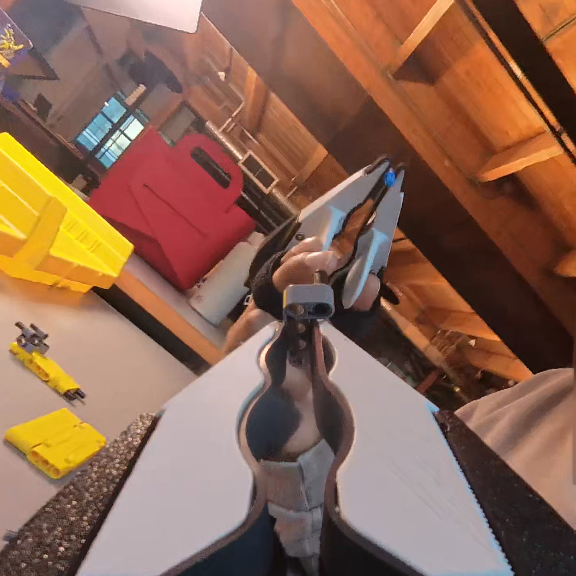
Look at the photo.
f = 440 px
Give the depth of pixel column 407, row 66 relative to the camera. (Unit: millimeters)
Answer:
4191 mm
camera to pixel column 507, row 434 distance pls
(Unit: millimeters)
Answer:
324 mm
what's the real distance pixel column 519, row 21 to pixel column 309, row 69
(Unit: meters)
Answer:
1.970 m
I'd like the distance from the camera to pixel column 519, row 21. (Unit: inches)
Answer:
108.2 in
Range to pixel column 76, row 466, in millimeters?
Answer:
271 mm
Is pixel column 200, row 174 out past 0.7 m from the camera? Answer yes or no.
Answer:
Yes
